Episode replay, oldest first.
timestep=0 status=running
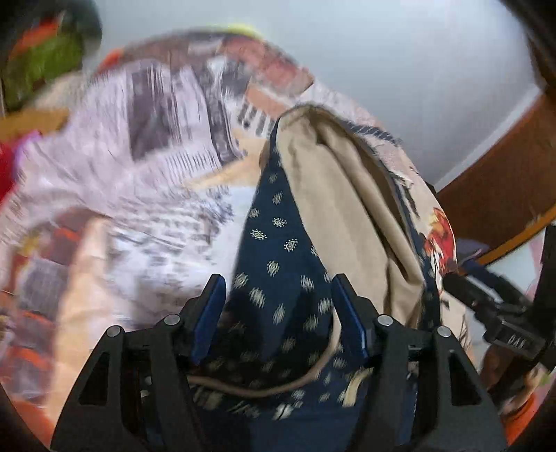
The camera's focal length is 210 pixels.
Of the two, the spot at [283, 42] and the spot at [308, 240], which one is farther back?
The spot at [283, 42]
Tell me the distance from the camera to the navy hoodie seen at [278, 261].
About 15.2 cm
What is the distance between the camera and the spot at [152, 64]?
About 21.6 cm
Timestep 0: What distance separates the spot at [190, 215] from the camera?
About 17.5 cm
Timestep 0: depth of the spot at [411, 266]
About 16.9 cm
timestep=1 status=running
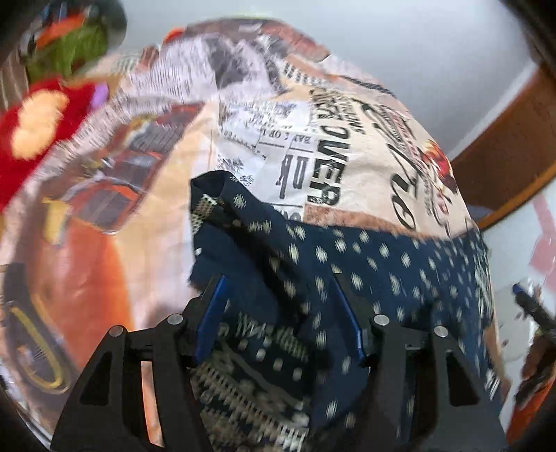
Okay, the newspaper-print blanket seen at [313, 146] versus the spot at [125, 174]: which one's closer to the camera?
The spot at [125, 174]
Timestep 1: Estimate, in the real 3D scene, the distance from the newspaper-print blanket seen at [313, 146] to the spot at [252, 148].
About 7.6 cm
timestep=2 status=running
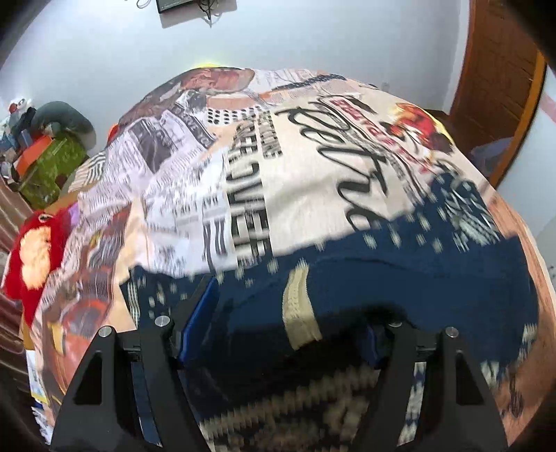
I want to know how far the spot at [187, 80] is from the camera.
About 44.4 cm
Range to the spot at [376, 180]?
About 23.7 cm
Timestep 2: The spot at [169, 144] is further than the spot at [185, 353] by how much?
About 29.8 cm
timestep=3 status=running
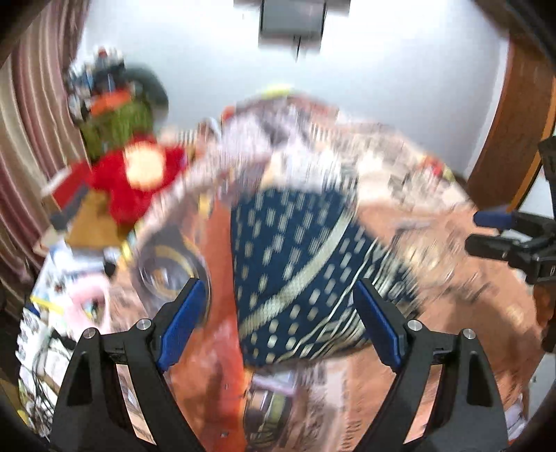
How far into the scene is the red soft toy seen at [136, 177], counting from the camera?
About 42.2 cm
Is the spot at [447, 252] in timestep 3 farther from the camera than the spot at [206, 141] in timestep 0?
Yep
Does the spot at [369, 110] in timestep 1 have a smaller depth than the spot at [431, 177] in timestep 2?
Nope
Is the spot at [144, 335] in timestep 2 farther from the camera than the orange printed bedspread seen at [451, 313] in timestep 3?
Nope
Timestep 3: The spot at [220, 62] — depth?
About 113.2 cm
